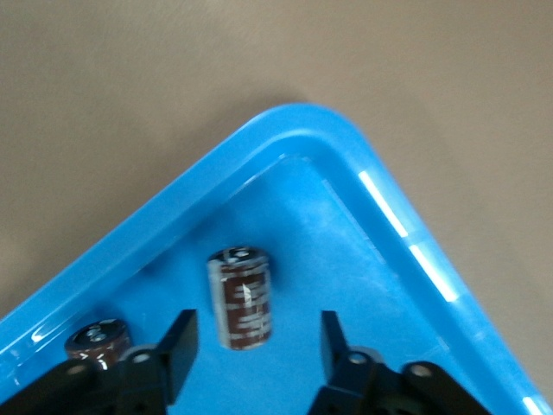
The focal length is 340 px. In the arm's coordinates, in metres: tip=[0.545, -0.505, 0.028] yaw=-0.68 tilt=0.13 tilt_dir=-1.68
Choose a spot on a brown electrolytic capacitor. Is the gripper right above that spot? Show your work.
Brown electrolytic capacitor: at (242, 297)
Going straight down, the gripper lands at: (258, 324)
Offset right in the image ~ -0.007 m
Offset up in the image ~ 0.016 m
Image right, in the arm's axes = (cos(yaw), sin(yaw)) = (cos(-0.68), sin(-0.68)) = (0.778, -0.629)
Image up, in the arm's axes = (-sin(yaw), cos(yaw)) = (0.629, 0.778)
Move = offset right * image right + offset up * image up = -0.007 * (0.778, -0.629) + 0.016 * (0.629, 0.778) = (0.005, 0.017) m
Target = tip + move = (0.545, -0.505) + (0.005, 0.017) = (0.550, -0.488) m
Length of the move = sqrt(0.005**2 + 0.017**2) = 0.018 m
Lined up (within 0.02 m)? 0.018 < 0.02, so yes
